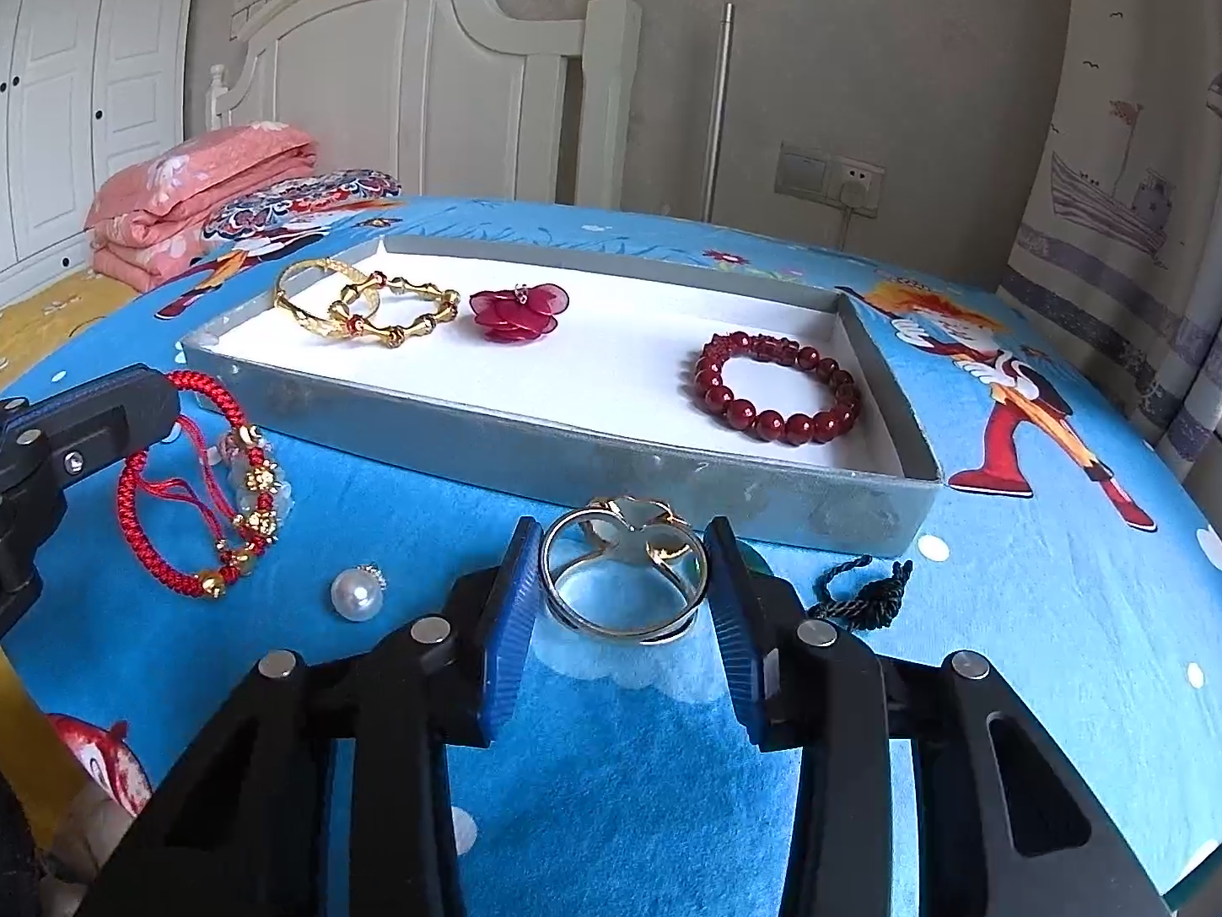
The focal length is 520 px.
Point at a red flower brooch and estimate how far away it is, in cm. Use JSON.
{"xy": [523, 312], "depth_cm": 23.6}
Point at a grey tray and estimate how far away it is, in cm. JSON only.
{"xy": [468, 430], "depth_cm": 14.7}
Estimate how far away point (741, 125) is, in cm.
74.5
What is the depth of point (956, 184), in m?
0.647
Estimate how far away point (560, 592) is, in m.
0.131
